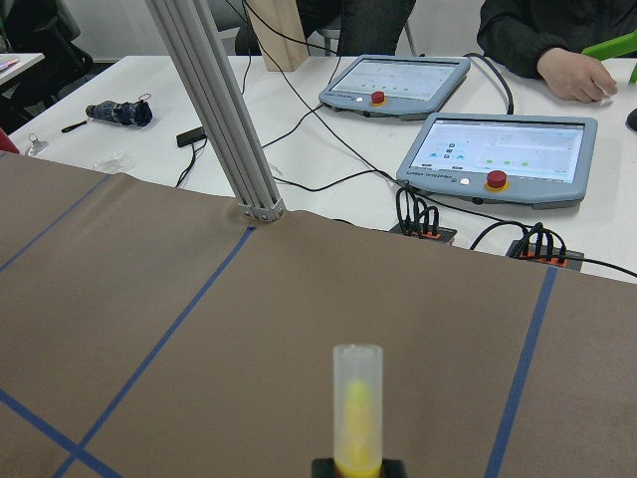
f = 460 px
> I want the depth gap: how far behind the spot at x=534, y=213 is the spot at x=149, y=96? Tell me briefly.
0.695m, approximately.
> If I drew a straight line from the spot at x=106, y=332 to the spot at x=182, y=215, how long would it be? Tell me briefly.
The distance is about 0.224m.
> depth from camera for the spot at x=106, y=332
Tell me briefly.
0.613m, roughly.
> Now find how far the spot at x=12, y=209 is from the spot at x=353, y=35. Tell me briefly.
The distance is about 0.985m.
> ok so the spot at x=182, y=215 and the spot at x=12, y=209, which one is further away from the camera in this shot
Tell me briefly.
Farther: the spot at x=12, y=209
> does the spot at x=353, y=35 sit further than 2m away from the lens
nope
